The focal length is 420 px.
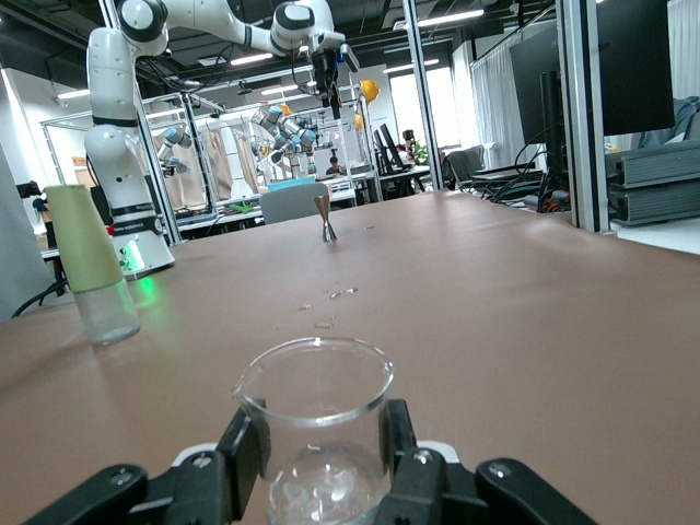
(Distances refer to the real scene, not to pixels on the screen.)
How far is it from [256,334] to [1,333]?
622 millimetres

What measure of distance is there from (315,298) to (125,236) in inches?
29.17

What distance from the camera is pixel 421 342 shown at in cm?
42.7

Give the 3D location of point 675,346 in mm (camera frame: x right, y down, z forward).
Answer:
(254, 65, 330)

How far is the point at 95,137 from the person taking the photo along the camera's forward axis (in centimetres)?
104.0

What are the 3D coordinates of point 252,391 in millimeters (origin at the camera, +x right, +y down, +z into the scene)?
(-36, 45, 151)

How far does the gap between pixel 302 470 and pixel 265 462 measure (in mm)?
13

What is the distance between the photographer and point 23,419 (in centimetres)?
42.8

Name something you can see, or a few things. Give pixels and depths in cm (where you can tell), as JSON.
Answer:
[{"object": "small steel jigger", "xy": [325, 219], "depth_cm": 112.6}, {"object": "tall yellow-green bottle", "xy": [90, 263], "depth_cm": 59.3}, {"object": "clear glass beaker", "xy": [317, 383]}]

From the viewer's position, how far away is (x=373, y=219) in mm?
1366

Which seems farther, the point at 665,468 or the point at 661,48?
the point at 661,48

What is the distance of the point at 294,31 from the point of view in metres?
0.99

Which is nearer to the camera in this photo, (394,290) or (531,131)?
(394,290)

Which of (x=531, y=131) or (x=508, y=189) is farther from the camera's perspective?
(x=531, y=131)

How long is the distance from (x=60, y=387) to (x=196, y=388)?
19.7 centimetres

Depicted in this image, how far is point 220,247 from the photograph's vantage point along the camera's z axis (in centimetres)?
142.0

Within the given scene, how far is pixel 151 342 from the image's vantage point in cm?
58.8

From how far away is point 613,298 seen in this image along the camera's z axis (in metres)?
0.44
